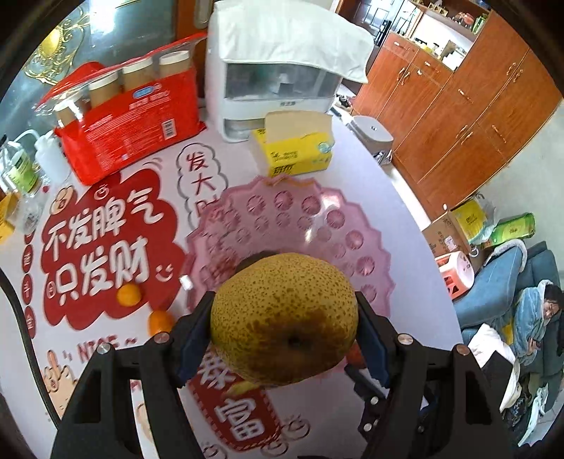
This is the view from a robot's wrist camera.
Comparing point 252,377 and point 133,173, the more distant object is point 133,173.
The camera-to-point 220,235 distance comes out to 0.278 m.
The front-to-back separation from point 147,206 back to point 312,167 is 0.078 m.
